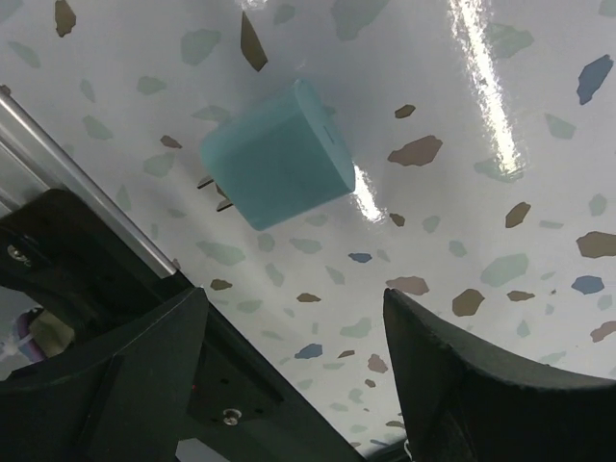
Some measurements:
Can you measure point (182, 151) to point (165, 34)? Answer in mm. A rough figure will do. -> 45 mm
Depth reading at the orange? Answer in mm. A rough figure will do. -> no orange visible
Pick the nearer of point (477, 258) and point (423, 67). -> point (423, 67)
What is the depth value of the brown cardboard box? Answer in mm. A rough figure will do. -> no brown cardboard box in view
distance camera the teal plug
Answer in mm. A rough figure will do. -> 126 mm
